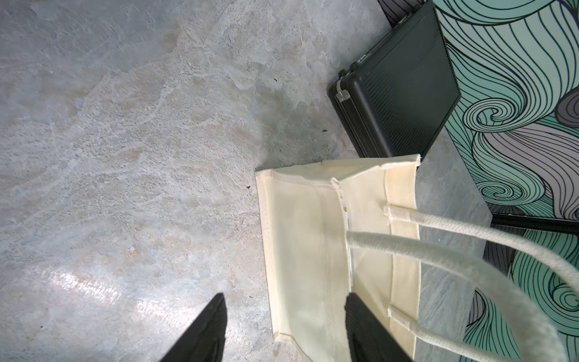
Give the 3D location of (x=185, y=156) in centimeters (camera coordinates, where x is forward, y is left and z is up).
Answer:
(24.3, 12.0, 3.2)

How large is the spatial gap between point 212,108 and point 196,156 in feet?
0.201

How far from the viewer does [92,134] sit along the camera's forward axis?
203mm

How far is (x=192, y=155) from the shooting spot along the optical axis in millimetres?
246

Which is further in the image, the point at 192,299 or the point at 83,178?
the point at 192,299

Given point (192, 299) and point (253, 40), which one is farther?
point (253, 40)

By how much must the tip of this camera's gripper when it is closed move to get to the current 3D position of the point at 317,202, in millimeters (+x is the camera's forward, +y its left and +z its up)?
(92, -29, 35)

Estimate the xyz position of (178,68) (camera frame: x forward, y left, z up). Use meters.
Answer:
(0.239, 0.127, 0.129)

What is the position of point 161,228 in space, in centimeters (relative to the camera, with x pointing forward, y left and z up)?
(23.2, 14.2, -4.7)

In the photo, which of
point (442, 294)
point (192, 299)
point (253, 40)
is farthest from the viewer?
point (442, 294)

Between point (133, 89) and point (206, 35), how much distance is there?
108 millimetres

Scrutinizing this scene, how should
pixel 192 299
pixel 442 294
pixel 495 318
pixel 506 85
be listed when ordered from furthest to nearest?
pixel 495 318 > pixel 442 294 > pixel 506 85 > pixel 192 299

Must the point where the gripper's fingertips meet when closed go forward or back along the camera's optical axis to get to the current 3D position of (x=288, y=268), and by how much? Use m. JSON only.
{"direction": "forward", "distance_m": 0.155}

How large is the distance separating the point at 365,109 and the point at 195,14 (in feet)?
0.843

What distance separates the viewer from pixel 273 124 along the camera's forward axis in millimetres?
299

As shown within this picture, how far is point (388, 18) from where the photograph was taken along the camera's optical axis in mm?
433

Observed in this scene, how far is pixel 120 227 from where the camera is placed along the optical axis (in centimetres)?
21.4

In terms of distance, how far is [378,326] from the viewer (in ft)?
0.238

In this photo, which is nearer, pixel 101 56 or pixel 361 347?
pixel 361 347

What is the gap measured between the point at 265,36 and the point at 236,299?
348 millimetres

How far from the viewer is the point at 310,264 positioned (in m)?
0.208

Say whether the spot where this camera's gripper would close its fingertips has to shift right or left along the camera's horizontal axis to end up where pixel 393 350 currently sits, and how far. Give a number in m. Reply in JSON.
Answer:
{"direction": "right", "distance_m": 0.033}

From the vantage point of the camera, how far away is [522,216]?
2.417 ft

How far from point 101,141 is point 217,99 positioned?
12.9 cm

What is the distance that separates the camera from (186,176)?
244 millimetres

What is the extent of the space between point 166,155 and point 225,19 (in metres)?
0.183

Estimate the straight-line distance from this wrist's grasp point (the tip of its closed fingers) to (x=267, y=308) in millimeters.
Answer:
235
